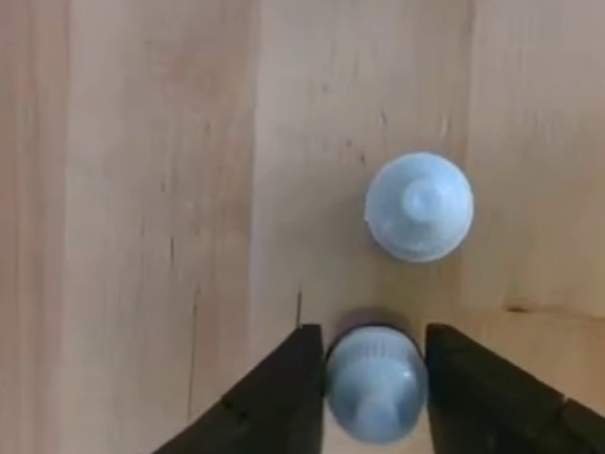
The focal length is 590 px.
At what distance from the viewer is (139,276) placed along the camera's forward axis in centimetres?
13.7

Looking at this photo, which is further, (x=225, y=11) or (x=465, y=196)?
(x=225, y=11)

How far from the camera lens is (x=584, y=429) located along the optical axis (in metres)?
0.066

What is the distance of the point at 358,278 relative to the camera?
13.0 cm

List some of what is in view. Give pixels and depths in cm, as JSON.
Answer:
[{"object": "round cap", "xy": [418, 206], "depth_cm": 8.7}]

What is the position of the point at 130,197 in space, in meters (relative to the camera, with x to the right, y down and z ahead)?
(-0.039, -0.007, 0.137)

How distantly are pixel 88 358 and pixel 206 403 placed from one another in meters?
0.030

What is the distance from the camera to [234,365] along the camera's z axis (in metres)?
0.134

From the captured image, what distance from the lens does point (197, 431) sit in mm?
67

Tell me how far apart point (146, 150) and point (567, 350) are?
103mm

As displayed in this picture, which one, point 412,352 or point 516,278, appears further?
point 516,278

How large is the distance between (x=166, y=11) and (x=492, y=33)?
0.072 m

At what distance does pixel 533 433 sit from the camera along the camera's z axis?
0.066 m

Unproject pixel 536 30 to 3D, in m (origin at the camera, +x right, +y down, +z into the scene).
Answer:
(0.050, -0.042, 0.125)

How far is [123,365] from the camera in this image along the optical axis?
0.137 m

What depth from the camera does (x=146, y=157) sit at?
13.7cm
